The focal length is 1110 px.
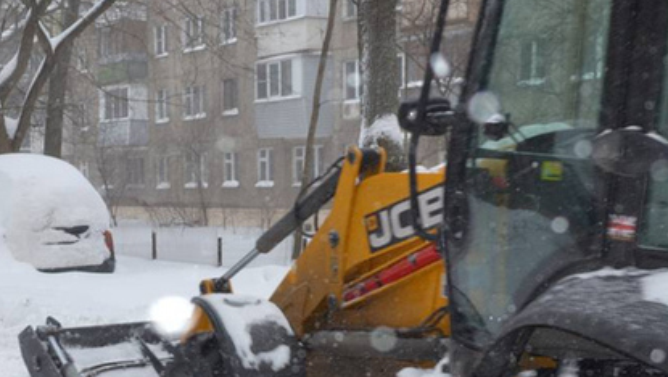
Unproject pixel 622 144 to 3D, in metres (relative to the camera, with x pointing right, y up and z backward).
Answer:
(0.77, 0.12, -3.00)

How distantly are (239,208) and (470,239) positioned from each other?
101 feet

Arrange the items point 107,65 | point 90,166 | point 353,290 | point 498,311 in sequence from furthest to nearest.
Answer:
point 90,166 → point 107,65 → point 353,290 → point 498,311

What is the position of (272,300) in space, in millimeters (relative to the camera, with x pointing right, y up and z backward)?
(-280, -512, -5028)

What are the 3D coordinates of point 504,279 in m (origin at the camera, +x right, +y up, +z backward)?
(0.55, -0.29, -3.58)

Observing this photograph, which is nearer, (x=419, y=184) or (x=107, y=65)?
(x=419, y=184)

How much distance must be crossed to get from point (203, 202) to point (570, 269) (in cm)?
2681

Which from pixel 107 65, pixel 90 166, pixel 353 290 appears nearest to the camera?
pixel 353 290

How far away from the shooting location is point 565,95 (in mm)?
3277

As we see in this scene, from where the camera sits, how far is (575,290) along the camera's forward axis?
296 cm

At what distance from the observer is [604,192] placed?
3143mm

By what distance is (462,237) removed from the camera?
3.73 m

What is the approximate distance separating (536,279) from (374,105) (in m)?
6.79

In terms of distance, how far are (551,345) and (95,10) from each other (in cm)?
1517

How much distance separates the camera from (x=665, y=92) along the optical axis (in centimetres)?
299

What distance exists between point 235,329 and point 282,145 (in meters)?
28.5

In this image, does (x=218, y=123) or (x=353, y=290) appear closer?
(x=353, y=290)

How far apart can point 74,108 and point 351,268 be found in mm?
20117

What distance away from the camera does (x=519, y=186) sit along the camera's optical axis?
3.49 metres

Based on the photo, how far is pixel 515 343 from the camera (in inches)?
122

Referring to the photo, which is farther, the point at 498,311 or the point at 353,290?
the point at 353,290

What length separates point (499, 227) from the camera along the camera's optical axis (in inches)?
141

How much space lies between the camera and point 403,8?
1706 centimetres
